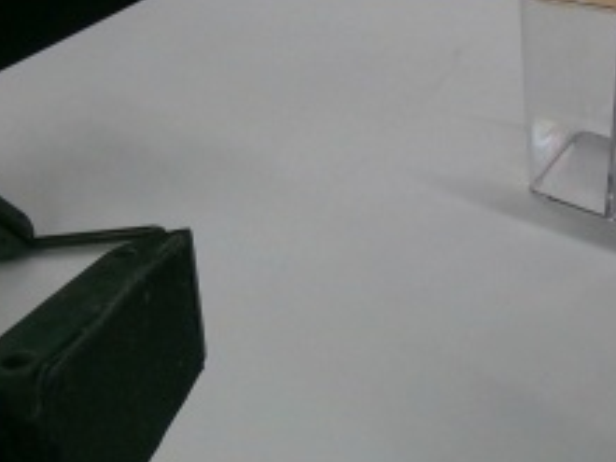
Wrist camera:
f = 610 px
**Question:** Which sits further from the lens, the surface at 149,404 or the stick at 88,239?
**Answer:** stick at 88,239

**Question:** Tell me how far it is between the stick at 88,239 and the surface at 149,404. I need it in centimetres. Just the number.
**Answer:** 27.7

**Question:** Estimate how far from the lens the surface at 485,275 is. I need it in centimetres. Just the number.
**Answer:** 25.3

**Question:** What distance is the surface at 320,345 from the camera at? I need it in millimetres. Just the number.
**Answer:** 252

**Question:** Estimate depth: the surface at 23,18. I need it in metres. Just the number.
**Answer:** 1.269

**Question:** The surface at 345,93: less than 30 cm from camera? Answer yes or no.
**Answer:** no

